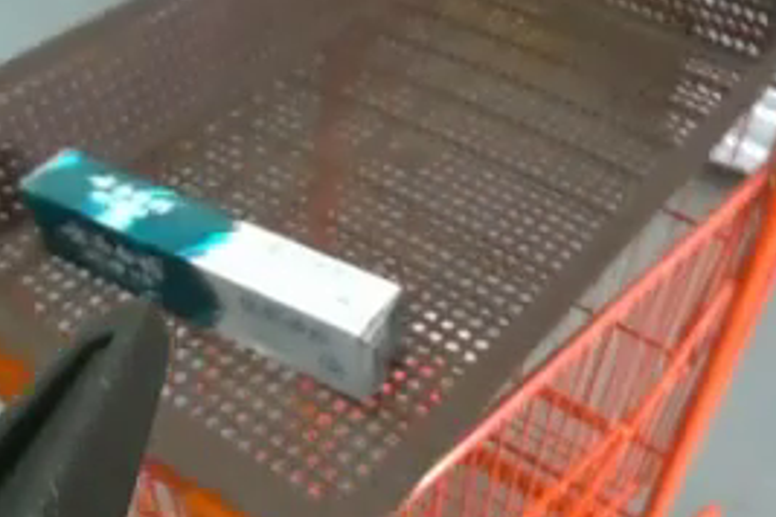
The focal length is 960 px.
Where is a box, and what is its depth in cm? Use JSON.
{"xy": [233, 277], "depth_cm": 46.3}
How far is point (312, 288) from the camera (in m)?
0.457
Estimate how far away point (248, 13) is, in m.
0.647
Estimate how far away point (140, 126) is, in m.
0.606
